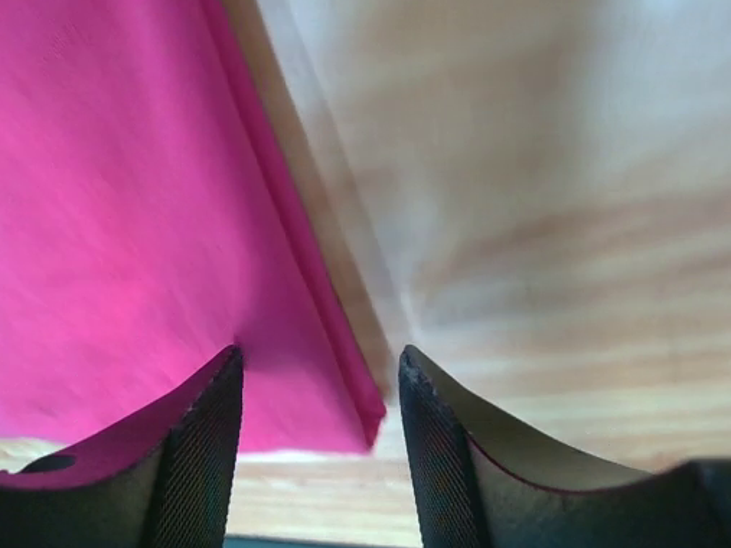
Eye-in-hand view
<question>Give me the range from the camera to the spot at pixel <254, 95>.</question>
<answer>12 cm.</answer>
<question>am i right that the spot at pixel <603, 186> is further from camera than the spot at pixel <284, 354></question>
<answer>No.</answer>
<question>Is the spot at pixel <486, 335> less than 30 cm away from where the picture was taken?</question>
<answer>Yes.</answer>
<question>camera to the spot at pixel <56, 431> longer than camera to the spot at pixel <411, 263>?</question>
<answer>Yes.</answer>
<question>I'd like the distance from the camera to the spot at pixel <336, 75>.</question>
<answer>11 cm.</answer>
